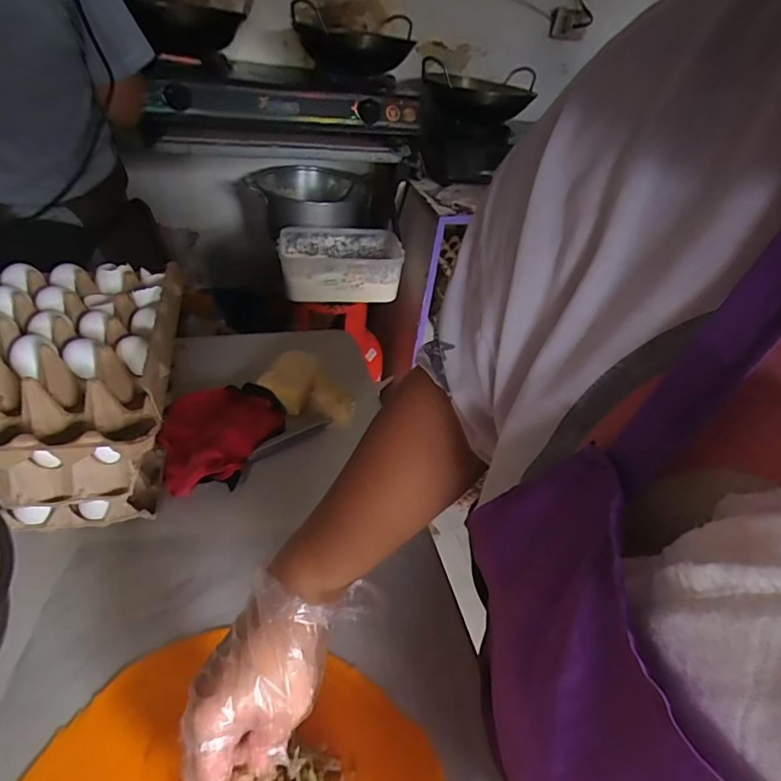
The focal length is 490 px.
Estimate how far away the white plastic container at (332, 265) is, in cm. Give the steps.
Edges: (278, 258), (404, 260)
True size ≈ 32.2 cm
Size in the image = √((404 - 278)² + (260 - 258)²) = 126 px
Distance from the camera = focal length · true size / size in the image = 490 · 32.2 / 126 = 125.2 cm
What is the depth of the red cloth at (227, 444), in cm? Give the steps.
Edges: (159, 431), (283, 431)
True size ≈ 14.5 cm
Size in the image = 283 - 159 = 124 px
Distance from the camera = focal length · true size / size in the image = 490 · 14.5 / 124 = 57.3 cm
